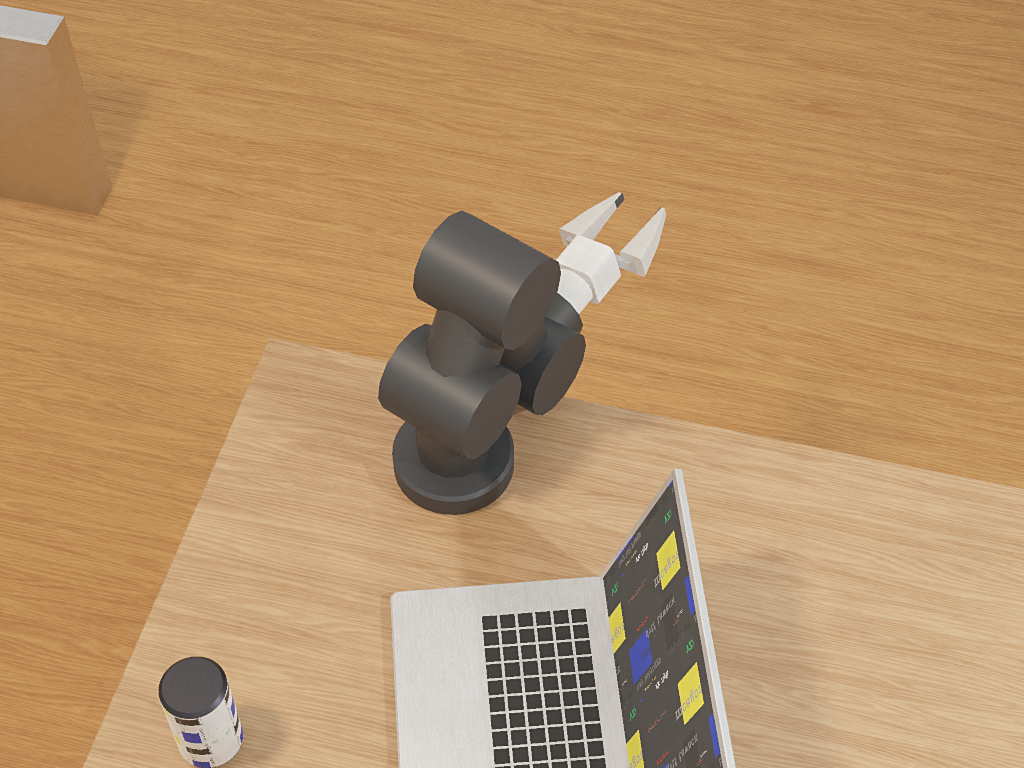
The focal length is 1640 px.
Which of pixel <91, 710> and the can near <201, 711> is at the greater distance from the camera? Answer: pixel <91, 710>
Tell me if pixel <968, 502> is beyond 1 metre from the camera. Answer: yes
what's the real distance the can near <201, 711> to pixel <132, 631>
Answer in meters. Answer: 0.91 metres
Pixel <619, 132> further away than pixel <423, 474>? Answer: yes
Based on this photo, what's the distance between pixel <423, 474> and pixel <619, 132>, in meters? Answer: 1.39 metres
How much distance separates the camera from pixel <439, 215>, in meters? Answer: 2.93 metres
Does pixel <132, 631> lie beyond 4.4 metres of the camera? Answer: no
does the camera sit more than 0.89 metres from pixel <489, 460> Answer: yes
